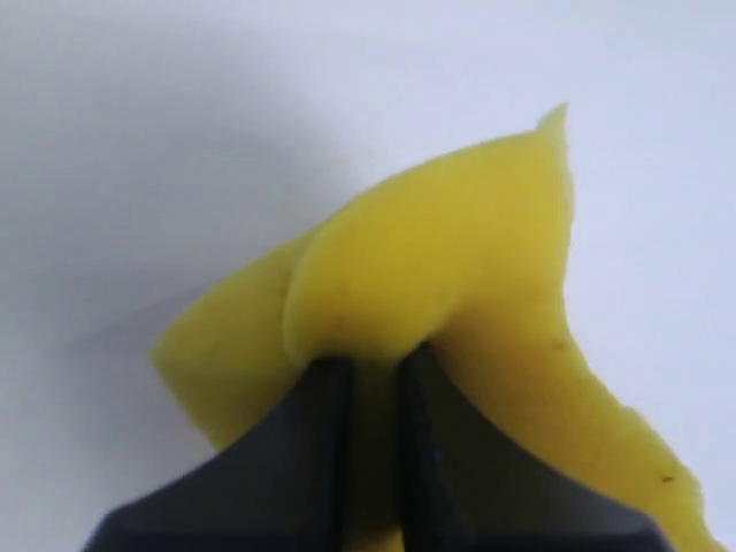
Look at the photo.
Tell me how far into the scene the spot at pixel column 48, row 453 sits, measured from the camera.
=> Depth: 17.9 cm.
Please estimate how far the spot at pixel column 48, row 453 lies from the spot at pixel column 207, row 45.
=> Roughly 15.4 cm in a straight line.
Find the distance between the spot at pixel column 729, row 178 and the camera.
=> The spot at pixel column 729, row 178 sits about 28.7 cm away.
What depth does the camera see the spot at pixel column 373, row 482 at?
=> About 11.1 cm.
